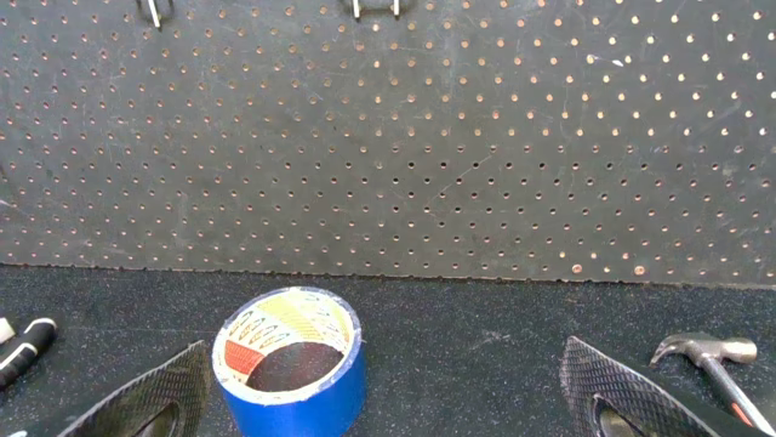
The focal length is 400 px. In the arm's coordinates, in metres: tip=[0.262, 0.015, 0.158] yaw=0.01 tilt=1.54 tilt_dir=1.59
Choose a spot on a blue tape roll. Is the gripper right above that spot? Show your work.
Blue tape roll: at (289, 365)
Where the gripper would land: below the image
Offset right in the image ≈ -0.076 m
Offset up in the image ≈ 0.119 m
Image right, in the arm's axes = (cos(yaw), sin(yaw)) = (cos(0.01), sin(0.01)) = (1.000, 0.010)
Image up, in the arm's axes = (-sin(yaw), cos(yaw)) = (-0.010, 1.000)
Move = offset right · image right + offset up · image up = -0.076 · (1.000, 0.010) + 0.119 · (-0.010, 1.000) = (-0.077, 0.118) m
Goal = tip + move = (0.262, 0.015) + (-0.077, 0.118) = (0.185, 0.133) m
Distance to move = √((-0.077)² + 0.118²) = 0.141 m
Lined up (within 0.02 m)? 0.141 ≥ 0.02, so no
